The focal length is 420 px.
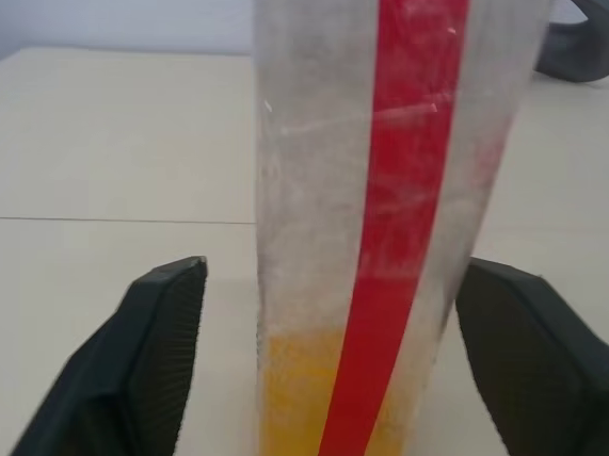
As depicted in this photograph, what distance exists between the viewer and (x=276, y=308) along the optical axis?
0.08 metres

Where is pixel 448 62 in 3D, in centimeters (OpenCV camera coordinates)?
(2.1, -2.4, 6.1)

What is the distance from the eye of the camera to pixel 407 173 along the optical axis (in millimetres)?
67

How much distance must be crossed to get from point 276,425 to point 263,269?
0.05 metres

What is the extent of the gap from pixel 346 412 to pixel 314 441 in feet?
0.04

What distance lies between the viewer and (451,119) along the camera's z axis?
6.5cm

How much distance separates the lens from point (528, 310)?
71mm

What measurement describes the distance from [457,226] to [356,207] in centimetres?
1.9

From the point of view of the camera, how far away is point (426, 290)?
0.08m

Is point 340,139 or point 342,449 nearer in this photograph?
point 340,139

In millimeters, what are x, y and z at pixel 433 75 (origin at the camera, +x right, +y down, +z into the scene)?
(19, -22, 62)

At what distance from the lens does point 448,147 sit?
0.07 m

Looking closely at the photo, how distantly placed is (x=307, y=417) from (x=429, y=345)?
0.03 metres

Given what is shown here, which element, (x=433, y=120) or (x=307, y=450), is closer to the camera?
(x=433, y=120)

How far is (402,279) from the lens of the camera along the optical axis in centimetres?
7.4

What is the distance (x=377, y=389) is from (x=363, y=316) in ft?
0.07

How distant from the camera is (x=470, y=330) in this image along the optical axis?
9.0 cm

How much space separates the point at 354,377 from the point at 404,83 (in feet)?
0.19

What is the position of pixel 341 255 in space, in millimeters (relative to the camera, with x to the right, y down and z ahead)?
(6, 5, 73)

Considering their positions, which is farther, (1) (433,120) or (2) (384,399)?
(2) (384,399)

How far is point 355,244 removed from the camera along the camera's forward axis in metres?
0.07
